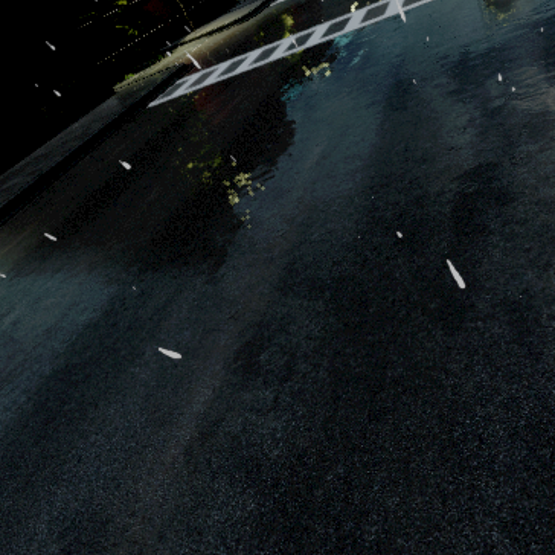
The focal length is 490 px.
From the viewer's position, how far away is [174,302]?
6545 millimetres

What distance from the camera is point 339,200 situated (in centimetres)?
659

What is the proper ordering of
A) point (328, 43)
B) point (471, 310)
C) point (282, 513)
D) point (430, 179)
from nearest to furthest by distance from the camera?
point (282, 513), point (471, 310), point (430, 179), point (328, 43)

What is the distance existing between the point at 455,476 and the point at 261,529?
1391mm

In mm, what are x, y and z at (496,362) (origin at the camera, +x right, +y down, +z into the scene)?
(1670, 643, 3546)

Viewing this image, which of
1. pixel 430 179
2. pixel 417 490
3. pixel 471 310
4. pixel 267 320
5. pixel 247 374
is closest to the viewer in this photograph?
pixel 417 490

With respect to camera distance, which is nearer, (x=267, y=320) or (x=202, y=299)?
(x=267, y=320)

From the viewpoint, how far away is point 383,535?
309 cm

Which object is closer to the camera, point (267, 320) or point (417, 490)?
point (417, 490)

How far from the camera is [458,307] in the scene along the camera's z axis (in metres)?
4.13

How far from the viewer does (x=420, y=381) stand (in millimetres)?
3770

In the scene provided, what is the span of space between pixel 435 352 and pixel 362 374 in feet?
2.11

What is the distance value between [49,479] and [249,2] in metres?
37.5

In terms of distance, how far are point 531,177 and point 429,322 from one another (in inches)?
88.3

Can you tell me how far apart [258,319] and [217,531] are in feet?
7.12

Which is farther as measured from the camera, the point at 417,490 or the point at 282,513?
the point at 282,513

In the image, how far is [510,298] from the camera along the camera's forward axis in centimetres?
392

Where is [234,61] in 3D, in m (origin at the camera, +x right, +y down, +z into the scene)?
(-1.58, -8.32, 18.70)

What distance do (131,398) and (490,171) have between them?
185 inches

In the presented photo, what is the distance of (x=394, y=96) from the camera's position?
28.3ft

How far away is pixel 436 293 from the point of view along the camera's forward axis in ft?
14.4

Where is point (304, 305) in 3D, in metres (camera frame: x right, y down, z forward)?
(0.31, 0.29, 5.21)

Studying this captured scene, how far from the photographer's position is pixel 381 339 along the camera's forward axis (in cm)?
431
